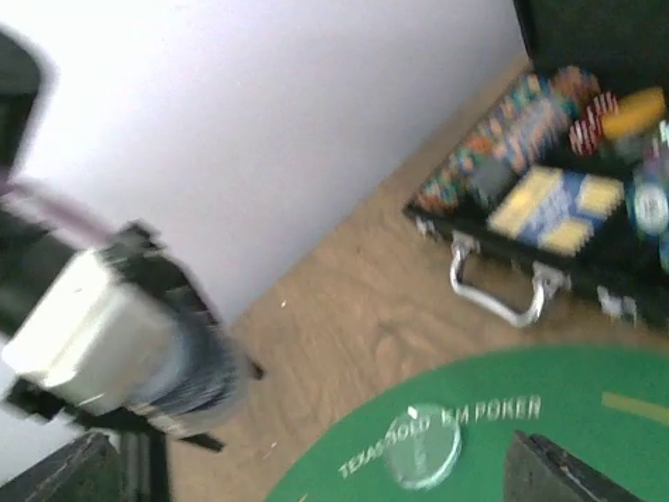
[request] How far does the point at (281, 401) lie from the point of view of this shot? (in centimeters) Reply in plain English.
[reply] The estimated depth of the point at (281, 401) from the camera is 54.1 centimeters.
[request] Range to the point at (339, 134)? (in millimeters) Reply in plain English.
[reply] The z-distance from the camera to the point at (339, 134) is 726 millimeters.
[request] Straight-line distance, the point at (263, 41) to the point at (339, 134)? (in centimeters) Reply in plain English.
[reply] Between the point at (263, 41) and the point at (339, 134), the distance is 15.1 centimeters.
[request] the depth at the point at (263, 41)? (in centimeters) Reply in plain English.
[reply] Along the camera's viewing axis, the point at (263, 41) is 65.1 centimeters out.
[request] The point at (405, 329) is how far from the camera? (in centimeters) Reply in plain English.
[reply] Along the camera's viewing axis, the point at (405, 329) is 49.5 centimeters out.
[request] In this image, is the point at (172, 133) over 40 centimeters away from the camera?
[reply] Yes.
